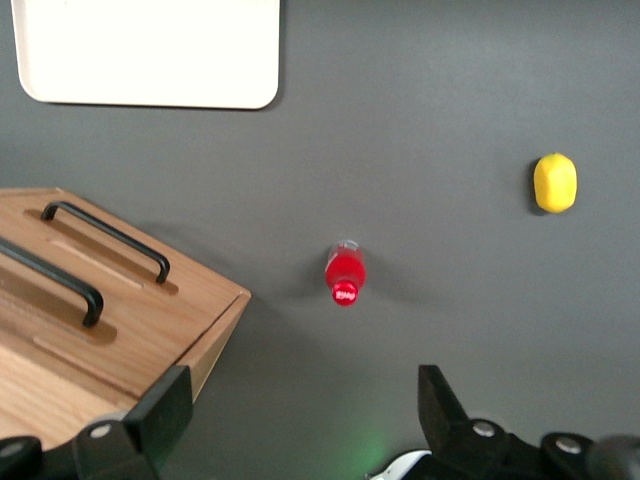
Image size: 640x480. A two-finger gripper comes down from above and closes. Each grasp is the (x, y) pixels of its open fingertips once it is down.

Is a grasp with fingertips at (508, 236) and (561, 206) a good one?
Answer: No

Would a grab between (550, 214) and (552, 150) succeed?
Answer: Yes

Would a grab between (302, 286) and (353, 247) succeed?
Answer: No

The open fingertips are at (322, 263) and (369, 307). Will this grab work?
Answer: Yes

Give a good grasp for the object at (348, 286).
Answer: [[313, 283], [374, 284]]

